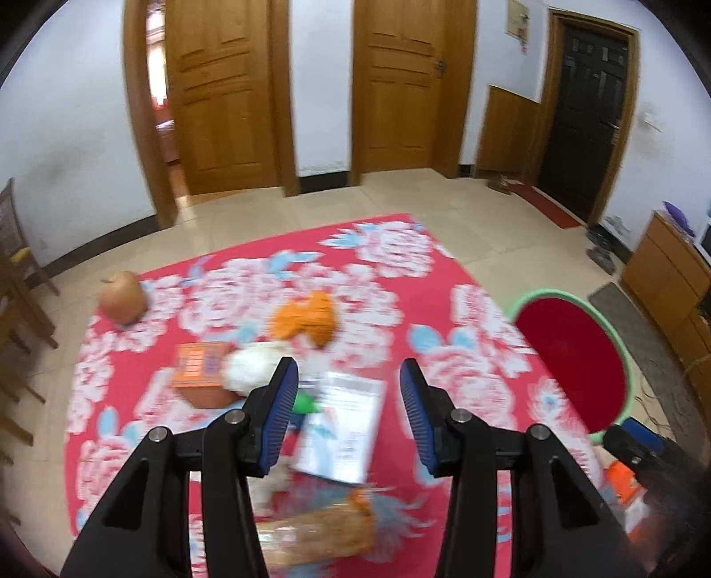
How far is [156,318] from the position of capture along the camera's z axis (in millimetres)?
280

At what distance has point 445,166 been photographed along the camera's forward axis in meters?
2.045

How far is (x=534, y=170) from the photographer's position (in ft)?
6.938

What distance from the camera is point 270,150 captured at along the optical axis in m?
1.623

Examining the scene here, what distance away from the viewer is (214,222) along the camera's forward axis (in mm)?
1504

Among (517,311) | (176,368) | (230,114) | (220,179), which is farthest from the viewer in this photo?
(220,179)

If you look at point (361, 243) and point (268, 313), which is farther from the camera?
point (361, 243)

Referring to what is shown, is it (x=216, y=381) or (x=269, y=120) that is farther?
(x=269, y=120)

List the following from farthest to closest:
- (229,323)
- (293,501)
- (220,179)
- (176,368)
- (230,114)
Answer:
(220,179) → (230,114) → (229,323) → (176,368) → (293,501)

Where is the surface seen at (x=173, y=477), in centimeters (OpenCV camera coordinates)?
(-4.9, 5.0, 5.0)

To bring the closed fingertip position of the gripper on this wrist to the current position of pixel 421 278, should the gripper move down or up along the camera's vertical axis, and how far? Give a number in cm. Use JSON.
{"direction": "up", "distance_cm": 5.4}

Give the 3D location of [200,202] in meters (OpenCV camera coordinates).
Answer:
(-1.138, -0.688, 1.732)

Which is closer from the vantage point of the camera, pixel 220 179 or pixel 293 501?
pixel 293 501

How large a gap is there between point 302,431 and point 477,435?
0.154 meters

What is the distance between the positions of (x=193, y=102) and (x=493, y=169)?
254.9 centimetres

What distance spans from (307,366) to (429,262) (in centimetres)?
21.4

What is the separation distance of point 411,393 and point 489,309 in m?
0.250

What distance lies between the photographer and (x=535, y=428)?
62 millimetres

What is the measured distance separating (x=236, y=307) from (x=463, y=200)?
73.33 inches

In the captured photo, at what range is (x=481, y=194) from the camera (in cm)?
187.9

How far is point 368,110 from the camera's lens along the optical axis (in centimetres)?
165.7

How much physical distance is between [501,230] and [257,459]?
5.846 feet

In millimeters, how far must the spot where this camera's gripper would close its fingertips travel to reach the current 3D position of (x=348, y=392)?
88

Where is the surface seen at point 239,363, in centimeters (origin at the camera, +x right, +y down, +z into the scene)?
(-7.8, 4.8, 17.4)

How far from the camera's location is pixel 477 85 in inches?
58.48

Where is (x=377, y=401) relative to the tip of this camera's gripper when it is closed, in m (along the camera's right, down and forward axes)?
(0.020, 0.049, 0.072)

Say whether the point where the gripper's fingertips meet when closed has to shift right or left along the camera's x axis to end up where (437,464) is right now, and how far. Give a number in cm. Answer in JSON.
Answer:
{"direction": "right", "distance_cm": 2.3}
